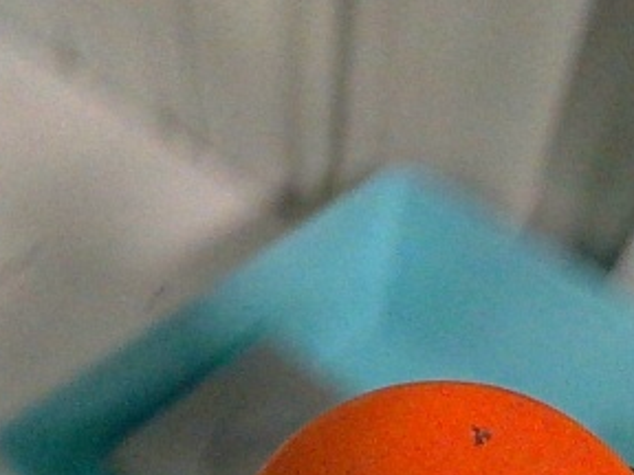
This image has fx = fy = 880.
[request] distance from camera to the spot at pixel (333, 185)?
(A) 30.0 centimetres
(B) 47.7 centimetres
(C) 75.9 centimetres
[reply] B
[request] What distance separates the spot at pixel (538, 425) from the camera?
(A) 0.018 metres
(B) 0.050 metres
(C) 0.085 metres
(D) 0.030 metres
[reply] C
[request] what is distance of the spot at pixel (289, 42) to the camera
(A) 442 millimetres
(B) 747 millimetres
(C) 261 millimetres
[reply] A
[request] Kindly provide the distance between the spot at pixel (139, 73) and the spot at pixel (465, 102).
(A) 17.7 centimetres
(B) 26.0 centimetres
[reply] B
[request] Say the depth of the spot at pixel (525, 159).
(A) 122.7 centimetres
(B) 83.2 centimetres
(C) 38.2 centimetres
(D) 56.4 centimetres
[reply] C
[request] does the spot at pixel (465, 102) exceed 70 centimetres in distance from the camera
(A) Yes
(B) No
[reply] B
